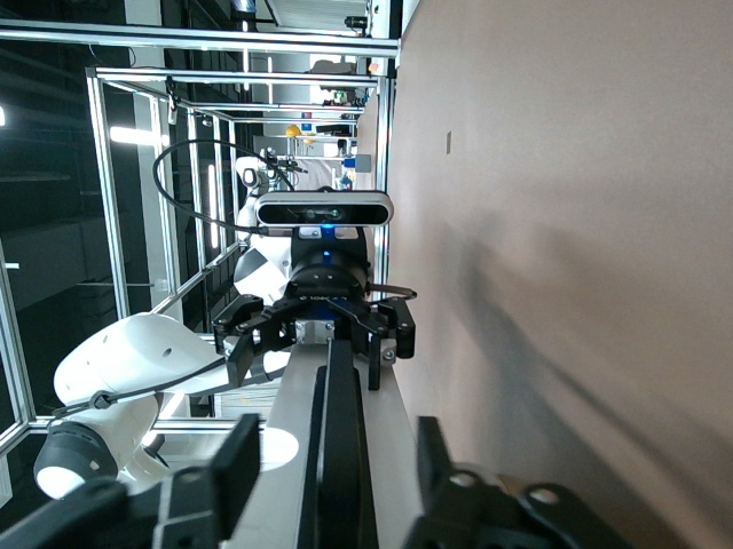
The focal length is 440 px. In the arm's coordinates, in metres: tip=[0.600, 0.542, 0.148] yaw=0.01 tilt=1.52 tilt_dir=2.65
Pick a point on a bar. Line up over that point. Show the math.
Bar: pixel (344, 459)
Where the gripper would land: (718, 430)
Offset right in the picture ~ -0.004 m
Offset up in the picture ~ -0.008 m
Picture right, in the arm's axes = (cos(yaw), sin(yaw)) = (cos(0.01), sin(0.01)) = (1.000, 0.010)
Picture up, in the arm's axes = (-sin(yaw), cos(yaw)) = (-0.010, 1.000)
Move = offset right * picture right + offset up * picture up = -0.004 * (1.000, 0.010) + (-0.008) * (-0.010, 1.000) = (-0.004, -0.008) m
New position = tip + move = (0.600, 0.542) + (-0.004, -0.008) = (0.596, 0.534) m
Length of the move = sqrt((-0.004)**2 + (-0.008)**2) = 0.009 m
Already lined up (within 0.02 m)? 0.009 < 0.02, so yes
